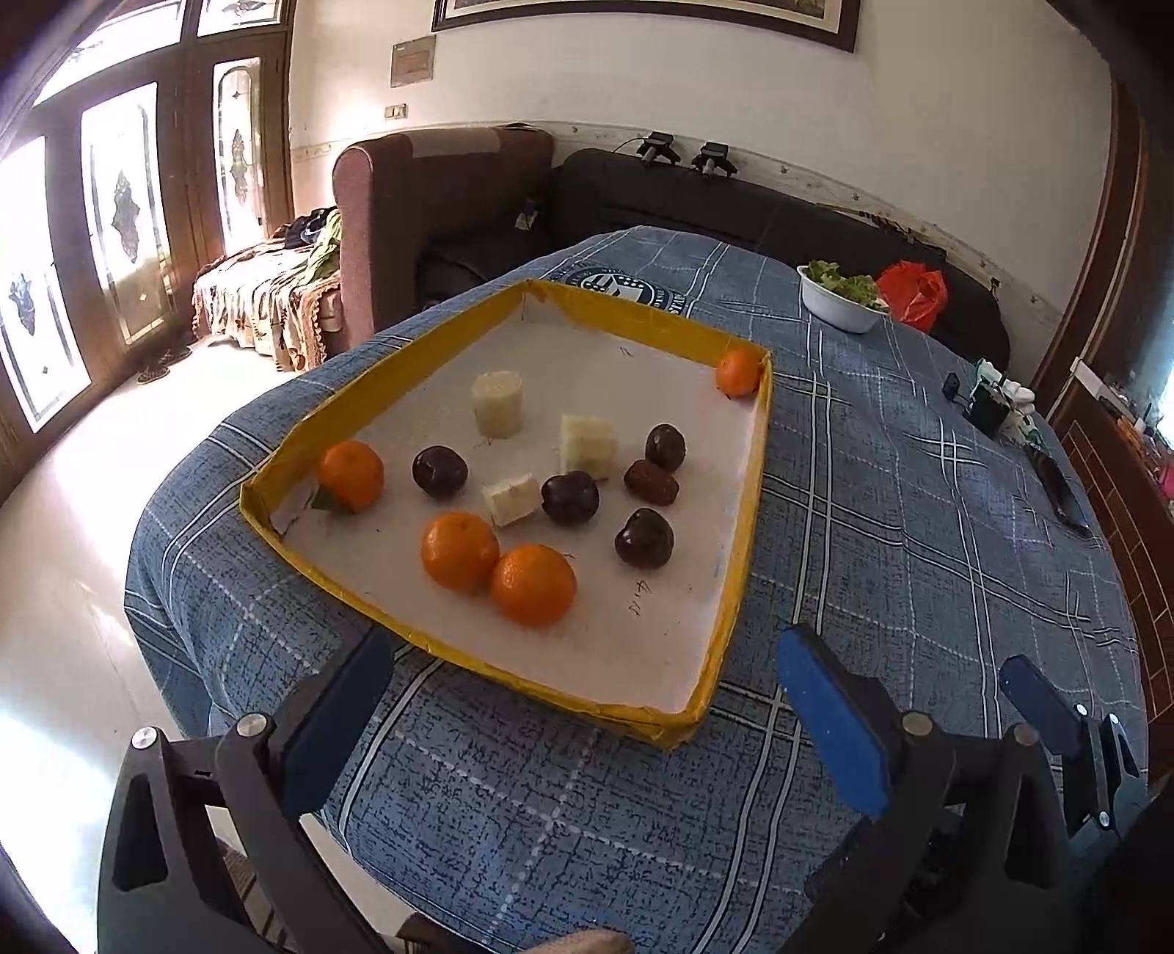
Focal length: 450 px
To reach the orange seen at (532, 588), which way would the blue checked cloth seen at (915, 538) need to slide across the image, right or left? left
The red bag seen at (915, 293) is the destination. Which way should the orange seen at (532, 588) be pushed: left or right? right
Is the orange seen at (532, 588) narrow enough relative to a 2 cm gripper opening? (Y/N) N
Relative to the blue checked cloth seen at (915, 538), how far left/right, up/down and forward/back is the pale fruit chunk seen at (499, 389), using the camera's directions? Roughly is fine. left 29 cm, up 10 cm, back 0 cm
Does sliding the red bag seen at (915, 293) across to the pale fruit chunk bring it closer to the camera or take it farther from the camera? closer
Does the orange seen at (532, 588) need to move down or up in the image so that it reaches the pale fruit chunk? up
